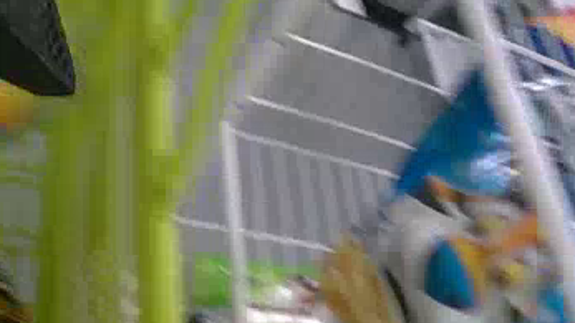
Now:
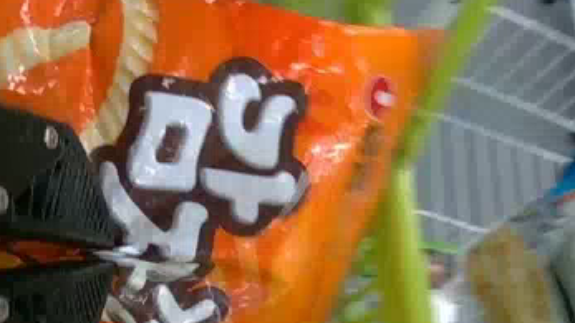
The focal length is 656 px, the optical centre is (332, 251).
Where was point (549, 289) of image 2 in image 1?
[385, 289]
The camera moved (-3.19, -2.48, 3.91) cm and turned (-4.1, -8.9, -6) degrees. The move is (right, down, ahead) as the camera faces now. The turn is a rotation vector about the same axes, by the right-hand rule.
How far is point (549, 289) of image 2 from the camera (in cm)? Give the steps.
Same point in image 1: (385, 289)
Lens distortion: small
Without the rotation = (385, 289) rotated by (4.1, 8.9, 6) degrees = (487, 253)
Disparity in x = 487 - 549 = -62 px
Pixels from centre = 487 - 332 = 155 px
Depth = (focal length · move right - pixels from centre · move ahead) / disparity = (656 · (-3.19) - 155 · 3.91) / (-62) = (-2092.64 - 606.05) / (-62) = -2698.69 / (-62) = 43.5 cm
